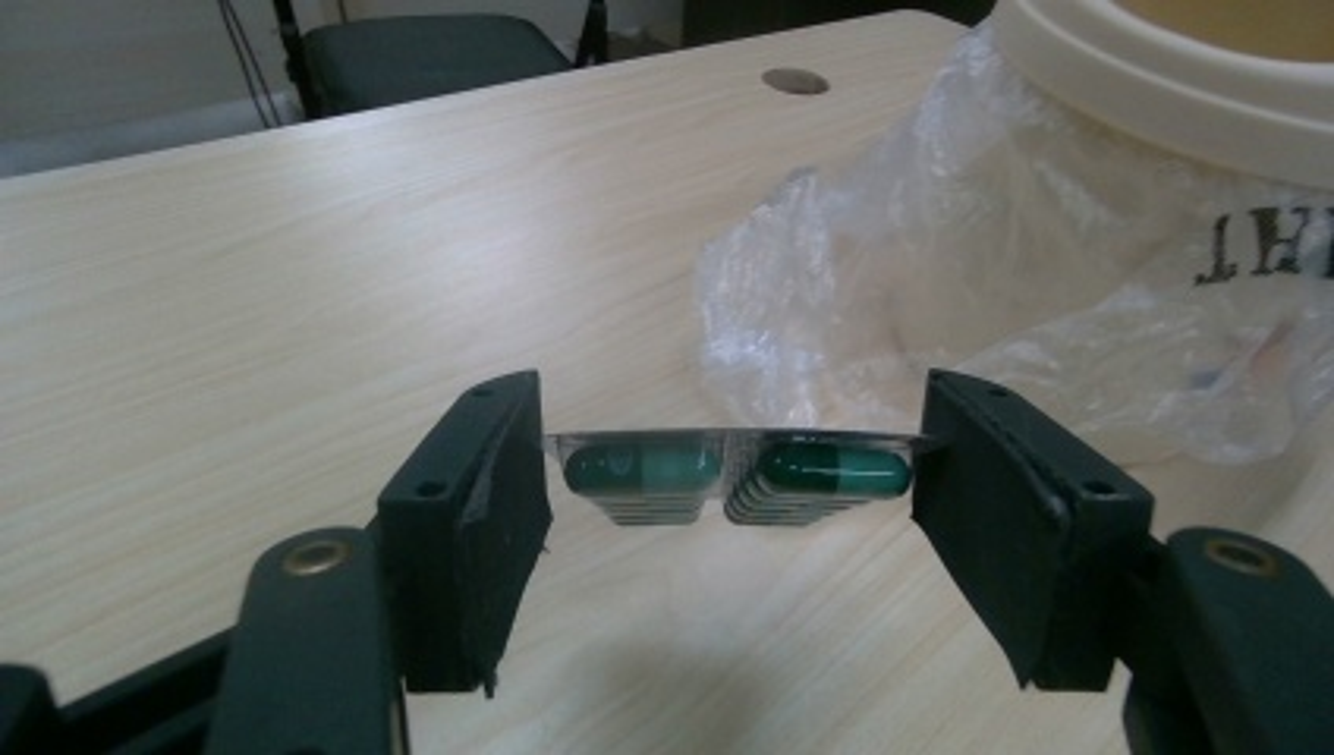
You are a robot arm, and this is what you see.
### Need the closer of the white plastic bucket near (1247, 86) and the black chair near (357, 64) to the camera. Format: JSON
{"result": "white plastic bucket"}

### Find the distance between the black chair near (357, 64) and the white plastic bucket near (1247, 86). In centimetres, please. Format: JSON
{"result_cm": 110.8}

